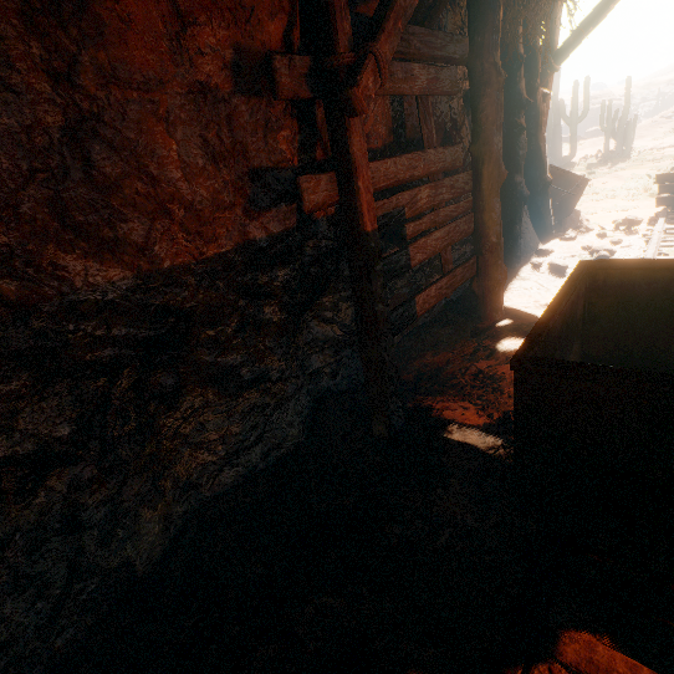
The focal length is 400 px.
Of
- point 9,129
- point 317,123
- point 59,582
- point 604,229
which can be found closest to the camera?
point 9,129

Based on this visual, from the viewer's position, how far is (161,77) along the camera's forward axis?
2161mm

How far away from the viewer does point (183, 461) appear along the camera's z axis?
3185 mm

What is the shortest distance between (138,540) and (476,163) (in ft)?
16.3

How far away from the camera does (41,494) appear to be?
2.19 m

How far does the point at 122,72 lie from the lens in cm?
204

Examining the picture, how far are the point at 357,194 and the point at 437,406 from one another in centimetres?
225

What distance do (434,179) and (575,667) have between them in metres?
4.02

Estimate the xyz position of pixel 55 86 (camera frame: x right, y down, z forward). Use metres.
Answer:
(-1.39, -1.23, 1.93)

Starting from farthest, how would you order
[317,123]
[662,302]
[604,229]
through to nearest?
1. [604,229]
2. [317,123]
3. [662,302]

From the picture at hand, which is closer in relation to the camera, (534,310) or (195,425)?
(195,425)

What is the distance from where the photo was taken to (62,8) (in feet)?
5.96

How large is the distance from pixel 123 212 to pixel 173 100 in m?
0.69

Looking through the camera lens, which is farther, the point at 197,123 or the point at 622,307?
the point at 622,307

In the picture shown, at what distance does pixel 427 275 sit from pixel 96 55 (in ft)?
14.7

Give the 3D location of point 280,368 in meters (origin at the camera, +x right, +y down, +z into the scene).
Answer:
(-0.53, 0.30, 3.69)

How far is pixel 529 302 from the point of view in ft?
19.1

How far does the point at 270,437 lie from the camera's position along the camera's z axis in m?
3.73

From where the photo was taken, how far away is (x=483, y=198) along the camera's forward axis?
4.82m

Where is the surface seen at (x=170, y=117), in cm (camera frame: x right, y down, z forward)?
(-95, -125, 227)

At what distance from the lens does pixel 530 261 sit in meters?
7.01

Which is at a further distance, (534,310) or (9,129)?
(534,310)

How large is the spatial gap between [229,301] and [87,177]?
1173 mm
